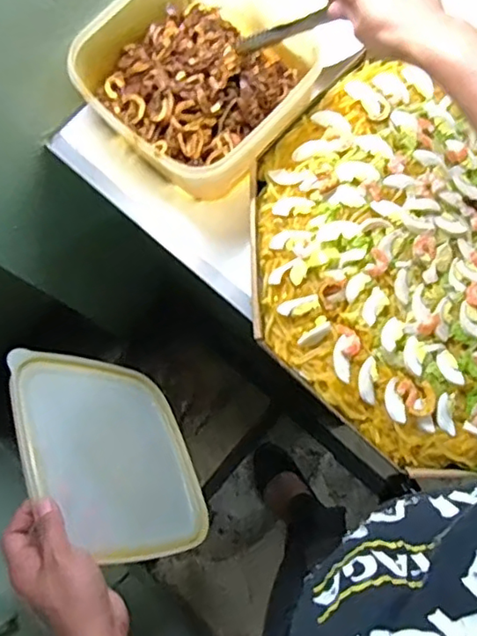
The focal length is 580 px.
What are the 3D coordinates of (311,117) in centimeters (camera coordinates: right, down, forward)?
(8.0, -22.0, 60.8)

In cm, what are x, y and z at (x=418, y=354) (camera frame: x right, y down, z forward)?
(17.6, 3.4, 55.2)

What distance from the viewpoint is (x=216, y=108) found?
61.4cm

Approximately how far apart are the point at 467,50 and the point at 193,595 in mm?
1168

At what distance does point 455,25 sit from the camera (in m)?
0.409

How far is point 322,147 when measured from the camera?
0.600 meters

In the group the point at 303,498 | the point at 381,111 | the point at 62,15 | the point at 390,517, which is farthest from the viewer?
the point at 303,498

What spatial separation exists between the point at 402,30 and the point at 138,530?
1.638 feet

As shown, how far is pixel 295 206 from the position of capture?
0.586 meters

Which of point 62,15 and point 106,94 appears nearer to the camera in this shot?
point 62,15

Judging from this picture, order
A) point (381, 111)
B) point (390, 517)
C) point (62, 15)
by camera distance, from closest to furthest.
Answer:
point (390, 517) < point (62, 15) < point (381, 111)

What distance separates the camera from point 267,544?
1.270 meters

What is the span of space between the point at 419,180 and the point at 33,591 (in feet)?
1.623

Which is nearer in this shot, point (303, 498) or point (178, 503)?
point (178, 503)

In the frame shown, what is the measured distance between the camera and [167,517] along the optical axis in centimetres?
61.6

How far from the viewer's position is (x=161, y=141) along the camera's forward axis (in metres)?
0.629

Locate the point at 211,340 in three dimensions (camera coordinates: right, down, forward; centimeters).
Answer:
(-5.6, 4.8, 133.5)

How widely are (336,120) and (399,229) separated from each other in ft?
0.458

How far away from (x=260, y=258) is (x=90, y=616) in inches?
13.05

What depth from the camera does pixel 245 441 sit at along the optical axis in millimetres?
1310

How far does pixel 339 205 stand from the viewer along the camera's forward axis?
581 mm

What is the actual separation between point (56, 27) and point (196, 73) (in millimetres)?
146

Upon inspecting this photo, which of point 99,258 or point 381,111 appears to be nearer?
point 381,111
